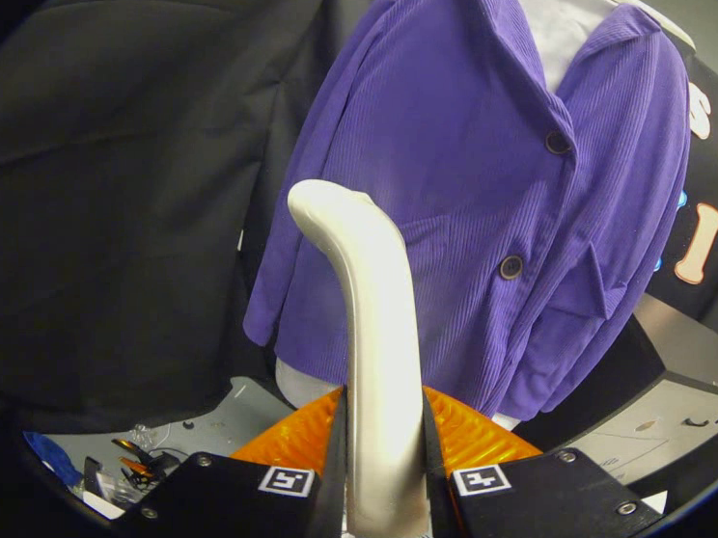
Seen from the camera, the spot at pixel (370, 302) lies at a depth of 12.8 centimetres.
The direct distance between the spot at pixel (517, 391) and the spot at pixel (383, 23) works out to 42.9 centimetres.
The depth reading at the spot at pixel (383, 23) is 20.1 centimetres.
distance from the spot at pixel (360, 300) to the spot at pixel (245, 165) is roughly 72.8 centimetres
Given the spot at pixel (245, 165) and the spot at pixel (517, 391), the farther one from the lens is the spot at pixel (245, 165).
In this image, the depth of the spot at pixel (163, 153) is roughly 54.9 centimetres.
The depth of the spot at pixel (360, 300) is 13.0 centimetres.
